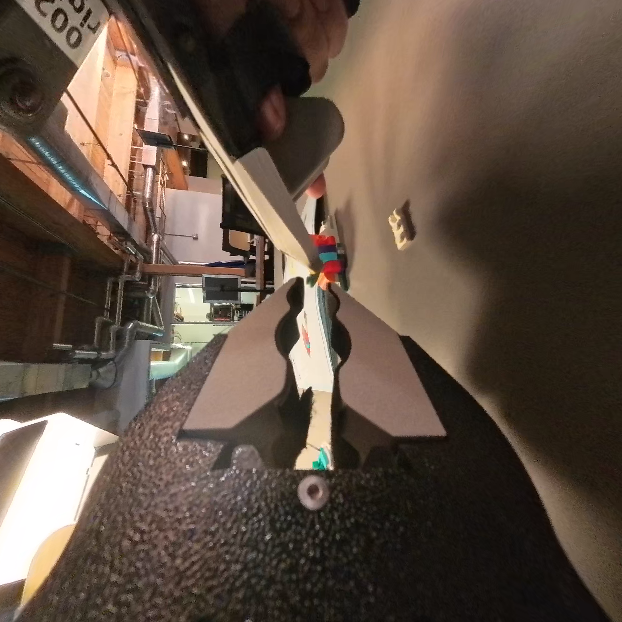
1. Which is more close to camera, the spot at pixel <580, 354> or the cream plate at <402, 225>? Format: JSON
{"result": "spot at pixel <580, 354>"}
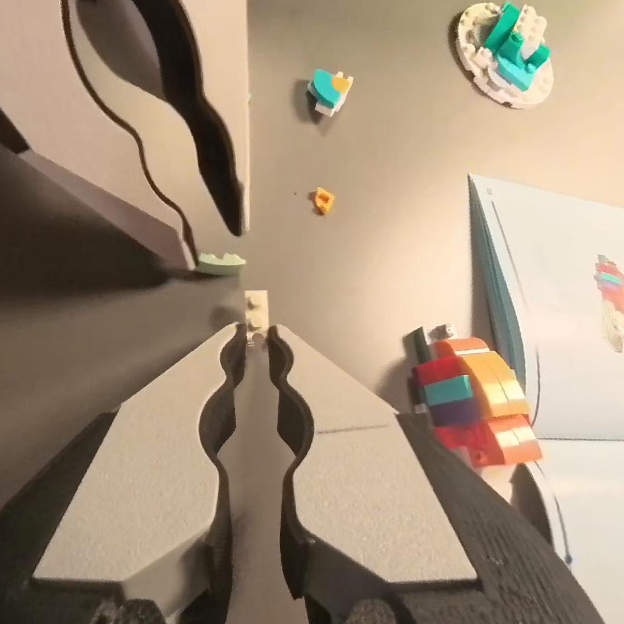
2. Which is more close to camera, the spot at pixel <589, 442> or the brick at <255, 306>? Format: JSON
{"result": "brick at <255, 306>"}
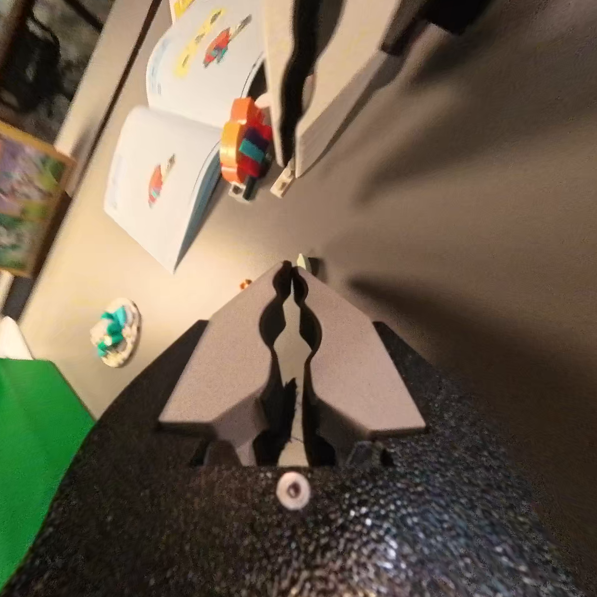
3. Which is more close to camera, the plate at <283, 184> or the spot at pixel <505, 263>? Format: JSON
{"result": "spot at pixel <505, 263>"}
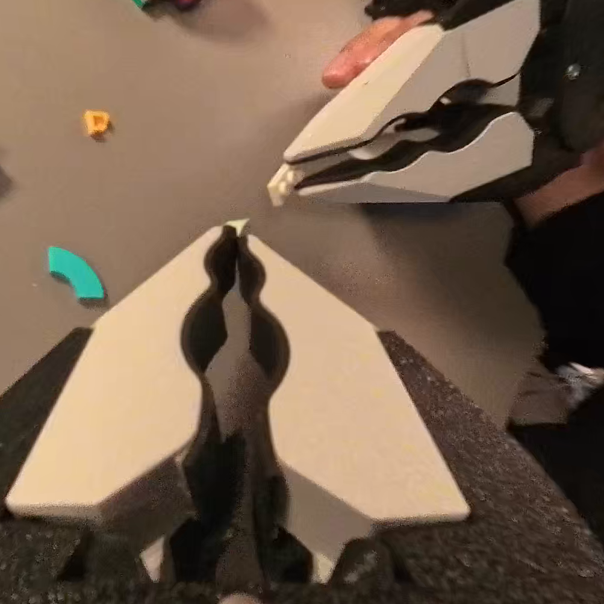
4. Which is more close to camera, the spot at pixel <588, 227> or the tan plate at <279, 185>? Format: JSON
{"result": "tan plate at <279, 185>"}
